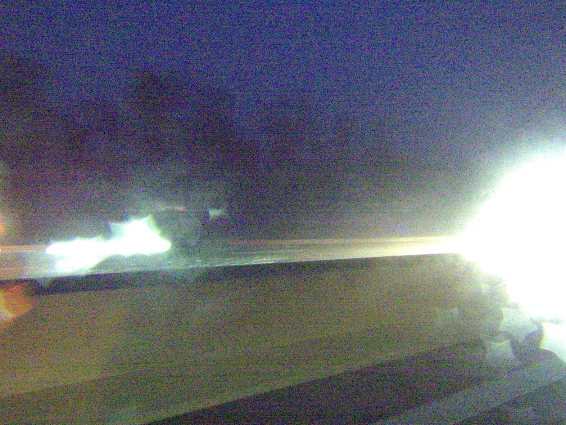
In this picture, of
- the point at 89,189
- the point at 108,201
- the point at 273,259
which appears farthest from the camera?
the point at 108,201

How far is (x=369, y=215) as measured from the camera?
70239mm

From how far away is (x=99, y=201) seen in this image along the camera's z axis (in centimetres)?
4063

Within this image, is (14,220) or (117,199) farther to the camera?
(117,199)

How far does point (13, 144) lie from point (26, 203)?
1.97 meters

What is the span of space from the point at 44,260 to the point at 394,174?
60.5m

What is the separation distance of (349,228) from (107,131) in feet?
172

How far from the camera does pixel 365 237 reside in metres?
27.7

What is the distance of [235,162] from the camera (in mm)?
48788

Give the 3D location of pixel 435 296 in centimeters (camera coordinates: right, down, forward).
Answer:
(191, 101, 432)

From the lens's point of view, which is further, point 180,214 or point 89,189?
point 180,214

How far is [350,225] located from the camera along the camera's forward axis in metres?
60.5

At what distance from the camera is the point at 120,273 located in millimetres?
4356

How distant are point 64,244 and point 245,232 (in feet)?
38.2

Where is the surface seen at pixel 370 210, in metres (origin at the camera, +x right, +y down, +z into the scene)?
(17.59, -0.45, 70.15)

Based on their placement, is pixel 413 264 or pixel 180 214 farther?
pixel 180 214

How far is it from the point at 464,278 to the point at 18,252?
1435 centimetres

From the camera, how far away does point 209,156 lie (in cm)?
4901

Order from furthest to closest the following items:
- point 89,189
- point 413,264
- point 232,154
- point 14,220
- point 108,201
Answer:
point 232,154 → point 108,201 → point 89,189 → point 14,220 → point 413,264

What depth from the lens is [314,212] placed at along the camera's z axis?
32319 millimetres

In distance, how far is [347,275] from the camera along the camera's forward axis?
375 cm

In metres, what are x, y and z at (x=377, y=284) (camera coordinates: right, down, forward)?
(1.07, 0.78, 3.93)

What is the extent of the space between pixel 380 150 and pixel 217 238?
60775mm
